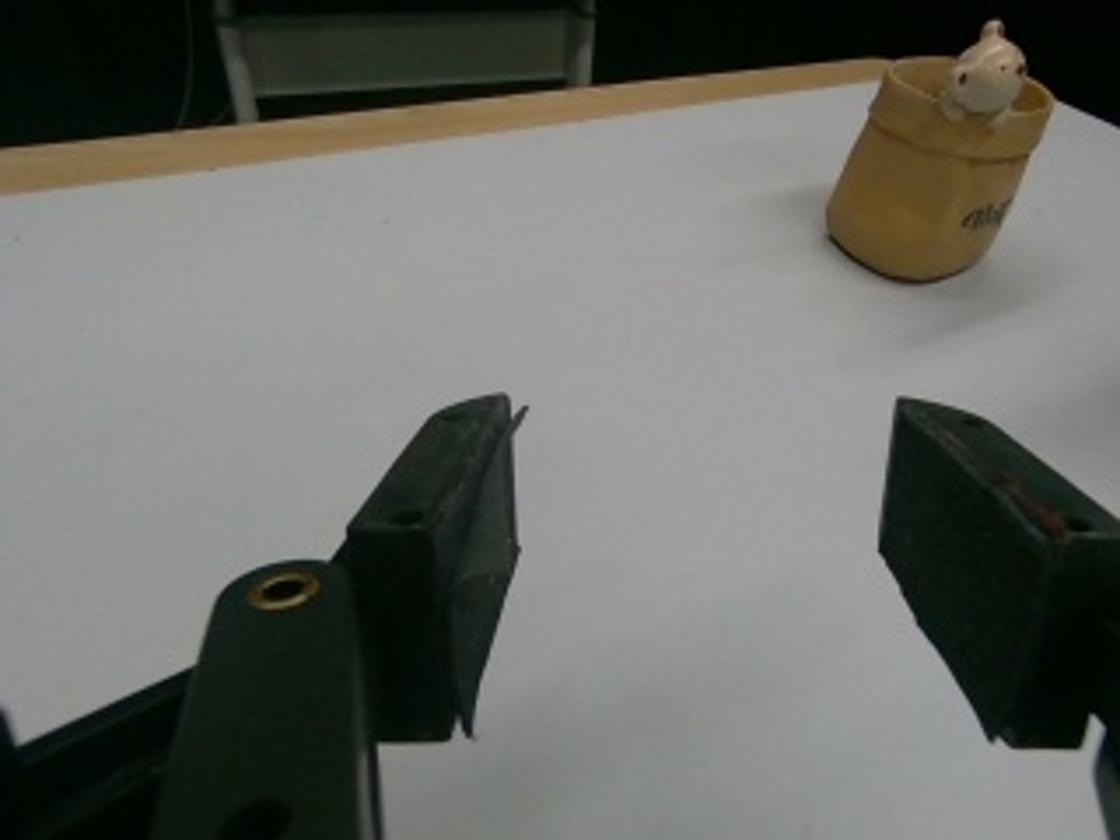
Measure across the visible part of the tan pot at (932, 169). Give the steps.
Physical span ≈ 7.0 cm
Opposite edges: (862, 135), (1009, 199)
Apparent span = √((1009 - 862)² + (199 - 135)²) = 160 px
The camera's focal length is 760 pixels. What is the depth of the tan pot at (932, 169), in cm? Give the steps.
Depth = focal length · physical span / apparent span = 760 · 7.0 / 160 = 33.2 cm
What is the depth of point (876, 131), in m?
0.328
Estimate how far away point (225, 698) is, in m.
0.056
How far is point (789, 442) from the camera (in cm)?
26.0
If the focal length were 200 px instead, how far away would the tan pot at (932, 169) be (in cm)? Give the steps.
Depth = focal length · physical span / apparent span = 200 · 7.0 / 160 = 8.8 cm
